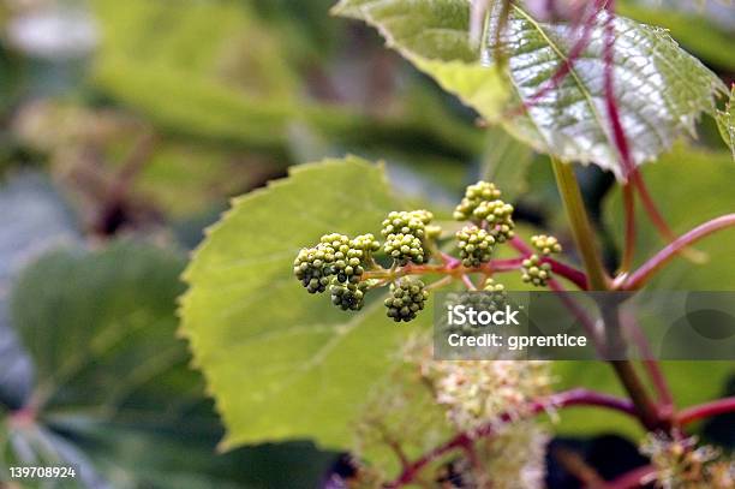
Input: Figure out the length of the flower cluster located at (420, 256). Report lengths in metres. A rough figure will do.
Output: 0.05 m
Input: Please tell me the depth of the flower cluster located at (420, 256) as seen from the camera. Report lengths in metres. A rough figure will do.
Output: 0.28 m
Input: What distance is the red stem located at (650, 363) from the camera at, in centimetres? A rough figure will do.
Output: 38 cm
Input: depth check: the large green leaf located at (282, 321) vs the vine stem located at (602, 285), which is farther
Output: The large green leaf
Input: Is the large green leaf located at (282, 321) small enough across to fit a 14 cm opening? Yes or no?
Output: Yes
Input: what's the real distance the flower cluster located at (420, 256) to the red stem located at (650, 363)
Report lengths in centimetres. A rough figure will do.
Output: 12 cm
